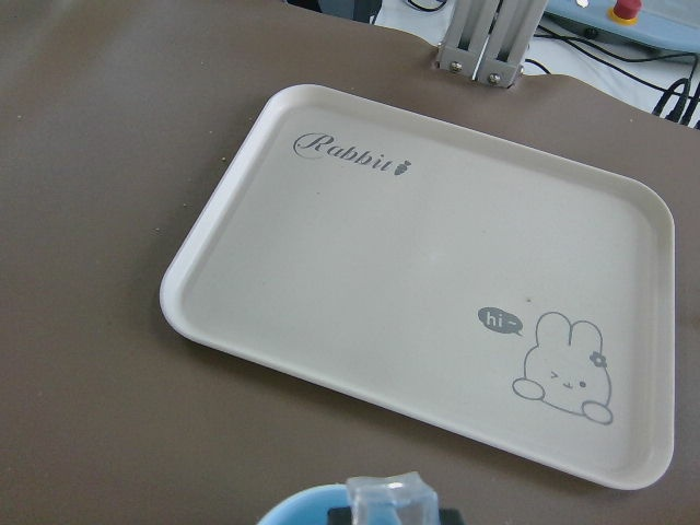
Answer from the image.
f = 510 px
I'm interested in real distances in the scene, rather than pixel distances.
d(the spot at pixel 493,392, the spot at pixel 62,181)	31.5 cm.
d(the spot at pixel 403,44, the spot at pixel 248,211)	21.6 cm.
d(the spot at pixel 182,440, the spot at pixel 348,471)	9.1 cm.
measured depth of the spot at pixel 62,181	34.6 cm.
